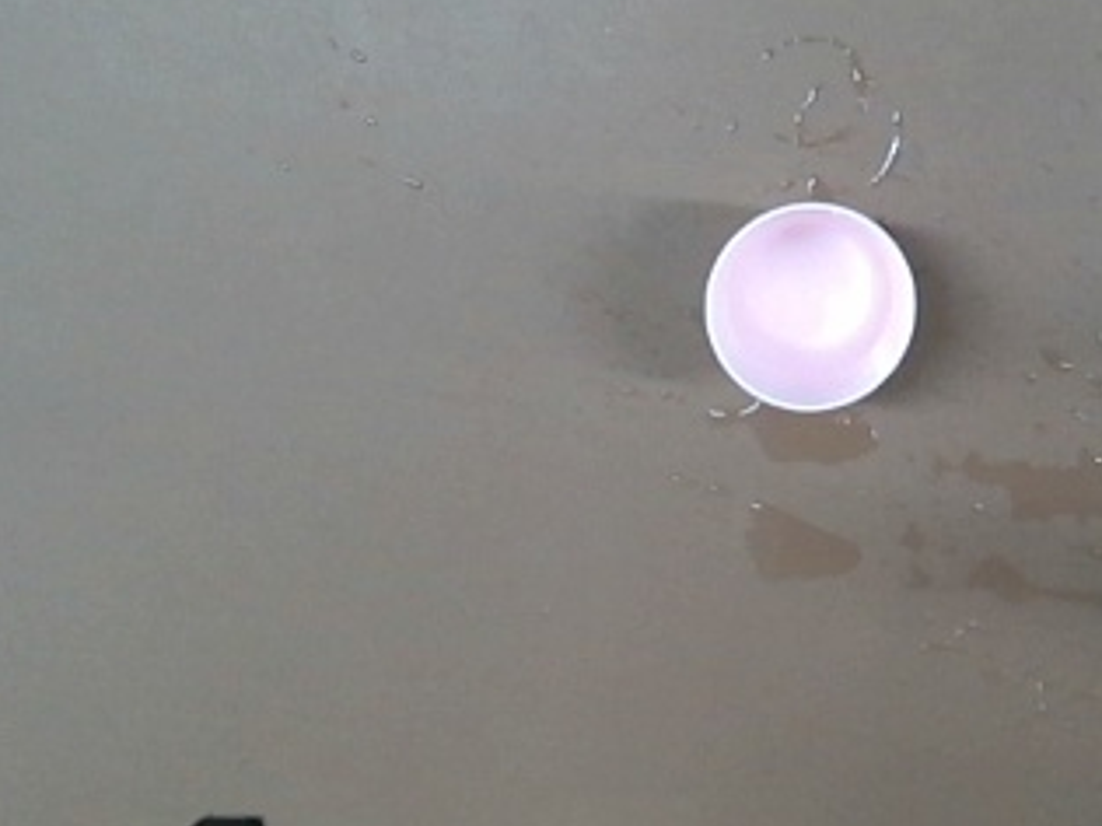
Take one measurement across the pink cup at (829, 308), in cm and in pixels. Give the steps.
Real size: about 8.1 cm
Edges: (708, 308), (914, 308)
Apparent size = 914 - 708 = 206 px
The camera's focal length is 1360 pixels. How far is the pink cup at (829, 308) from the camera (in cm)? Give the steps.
Depth = focal length * real size / apparent size = 1360 * 8.1 / 206 = 53.5 cm
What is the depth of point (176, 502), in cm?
60.5
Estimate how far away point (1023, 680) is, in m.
0.608
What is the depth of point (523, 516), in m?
0.601
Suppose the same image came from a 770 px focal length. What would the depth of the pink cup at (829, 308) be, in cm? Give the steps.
Depth = focal length * real size / apparent size = 770 * 8.1 / 206 = 30.3 cm
